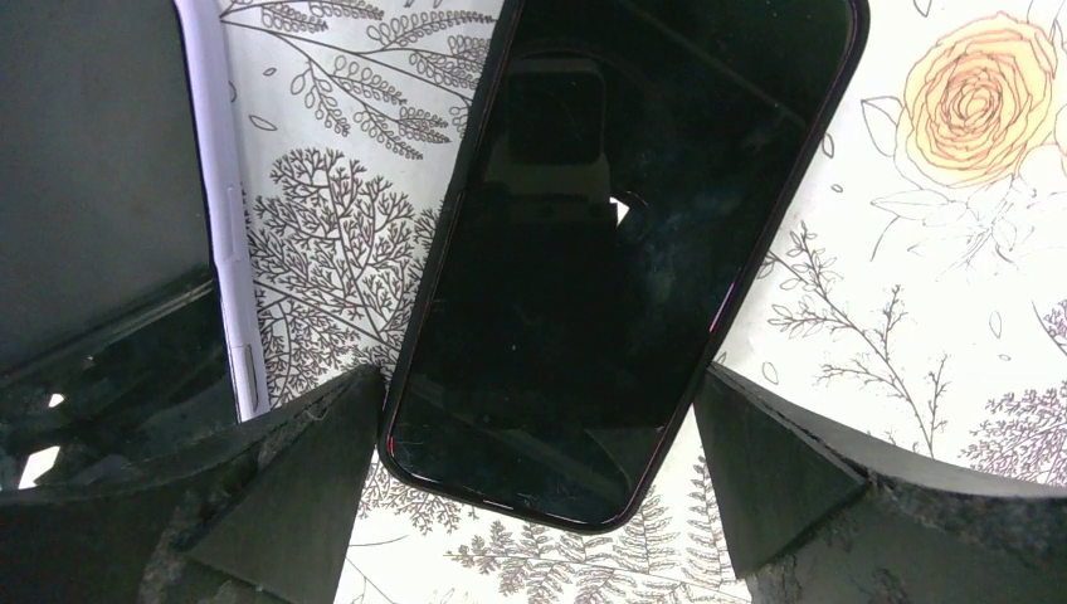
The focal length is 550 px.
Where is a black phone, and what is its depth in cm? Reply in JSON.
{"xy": [657, 101], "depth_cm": 12.3}
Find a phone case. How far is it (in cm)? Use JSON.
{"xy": [605, 527], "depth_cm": 16.0}
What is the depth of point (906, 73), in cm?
12.7
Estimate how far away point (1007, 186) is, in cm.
13.6
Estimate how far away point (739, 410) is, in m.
0.115
